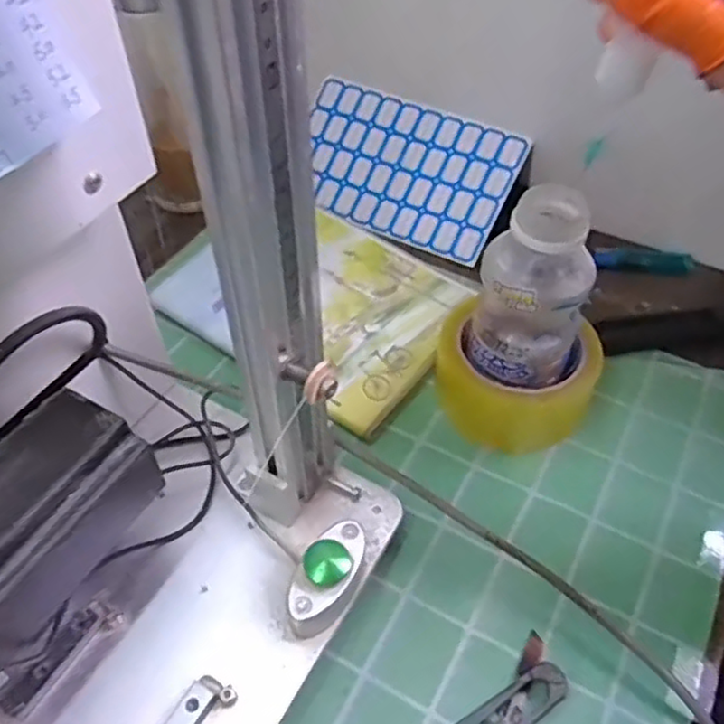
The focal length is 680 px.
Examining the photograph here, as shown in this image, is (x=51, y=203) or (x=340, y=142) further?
(x=340, y=142)

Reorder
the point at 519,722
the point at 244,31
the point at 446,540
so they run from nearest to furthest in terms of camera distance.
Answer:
the point at 244,31 → the point at 519,722 → the point at 446,540

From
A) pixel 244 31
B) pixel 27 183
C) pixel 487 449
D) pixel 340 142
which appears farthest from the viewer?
pixel 340 142

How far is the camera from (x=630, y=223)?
577mm

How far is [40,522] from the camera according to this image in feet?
0.915

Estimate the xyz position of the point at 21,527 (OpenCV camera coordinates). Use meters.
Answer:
(-0.138, 0.067, 0.275)

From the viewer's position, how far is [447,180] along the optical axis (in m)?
0.578

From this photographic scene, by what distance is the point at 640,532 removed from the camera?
404 mm

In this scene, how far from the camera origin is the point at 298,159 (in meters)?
0.237

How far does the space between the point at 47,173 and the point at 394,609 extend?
0.276m

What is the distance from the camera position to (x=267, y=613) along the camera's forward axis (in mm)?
350

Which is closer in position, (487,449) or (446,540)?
(446,540)

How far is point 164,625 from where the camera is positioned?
0.351 metres

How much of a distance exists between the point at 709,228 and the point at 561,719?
388 millimetres

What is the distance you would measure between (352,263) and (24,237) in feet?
0.947

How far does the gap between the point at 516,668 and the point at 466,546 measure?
0.233 feet

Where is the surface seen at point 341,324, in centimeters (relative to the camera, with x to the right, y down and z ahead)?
(-1.5, -2.7, 49.5)

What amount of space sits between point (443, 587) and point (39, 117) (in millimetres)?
303

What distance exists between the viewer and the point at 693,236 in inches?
21.69

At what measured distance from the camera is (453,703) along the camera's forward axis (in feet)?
1.125

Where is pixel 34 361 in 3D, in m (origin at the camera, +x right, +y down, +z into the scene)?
(-0.162, 0.000, 0.337)

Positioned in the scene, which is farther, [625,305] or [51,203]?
[625,305]
